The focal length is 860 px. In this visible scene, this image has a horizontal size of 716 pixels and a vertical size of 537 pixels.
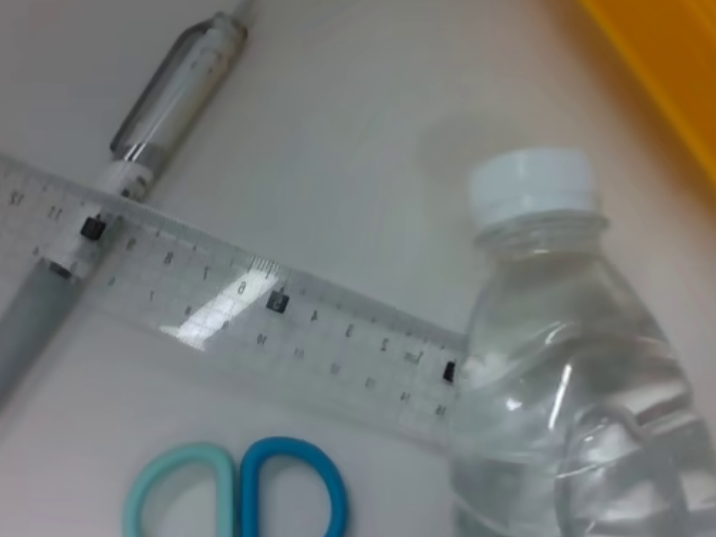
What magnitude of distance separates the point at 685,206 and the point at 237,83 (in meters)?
0.132

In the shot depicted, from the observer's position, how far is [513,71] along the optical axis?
0.249 metres

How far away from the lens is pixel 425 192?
0.782 ft

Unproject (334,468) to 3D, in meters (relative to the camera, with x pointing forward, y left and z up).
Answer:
(0.217, 0.006, -0.050)

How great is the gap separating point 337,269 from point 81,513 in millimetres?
86

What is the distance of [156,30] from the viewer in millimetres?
248

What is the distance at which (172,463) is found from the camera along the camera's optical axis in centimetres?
21.7

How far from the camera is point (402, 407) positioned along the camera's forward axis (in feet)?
0.732

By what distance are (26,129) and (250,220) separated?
65 millimetres

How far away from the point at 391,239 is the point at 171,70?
76 mm

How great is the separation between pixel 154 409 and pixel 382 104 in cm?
10.4

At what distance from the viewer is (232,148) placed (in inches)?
9.43

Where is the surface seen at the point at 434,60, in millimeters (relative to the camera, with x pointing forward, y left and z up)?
(249, -22, 61)

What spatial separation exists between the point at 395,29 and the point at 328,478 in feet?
0.422

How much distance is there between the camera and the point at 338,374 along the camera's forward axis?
22.5 cm

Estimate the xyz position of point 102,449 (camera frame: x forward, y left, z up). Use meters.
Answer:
(0.218, 0.063, -0.044)

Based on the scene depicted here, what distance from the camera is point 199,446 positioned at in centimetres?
21.8

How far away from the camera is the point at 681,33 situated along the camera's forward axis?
20.2 centimetres
